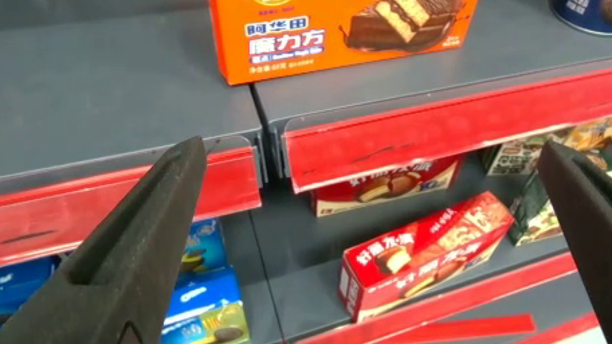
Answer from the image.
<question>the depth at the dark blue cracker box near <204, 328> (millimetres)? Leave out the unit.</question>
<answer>492</answer>
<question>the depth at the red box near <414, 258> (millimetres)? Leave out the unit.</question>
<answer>536</answer>
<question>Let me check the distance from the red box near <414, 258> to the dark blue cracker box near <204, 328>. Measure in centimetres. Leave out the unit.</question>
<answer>25.7</answer>
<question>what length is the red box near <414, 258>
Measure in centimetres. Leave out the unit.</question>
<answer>24.5</answer>
